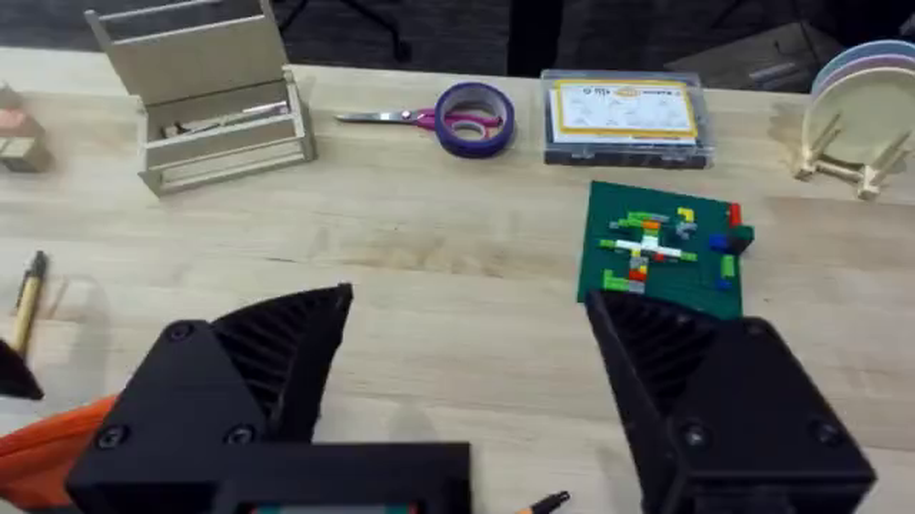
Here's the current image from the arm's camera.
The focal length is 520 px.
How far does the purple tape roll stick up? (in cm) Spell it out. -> Four centimetres.
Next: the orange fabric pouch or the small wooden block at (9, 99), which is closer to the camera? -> The orange fabric pouch.
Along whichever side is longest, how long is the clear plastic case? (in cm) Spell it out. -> Nineteen centimetres.
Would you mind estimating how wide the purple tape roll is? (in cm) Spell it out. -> Nine centimetres.
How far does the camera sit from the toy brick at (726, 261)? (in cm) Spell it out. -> Fifty-three centimetres.
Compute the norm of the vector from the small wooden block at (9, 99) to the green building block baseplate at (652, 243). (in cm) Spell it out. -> Eighty-two centimetres.
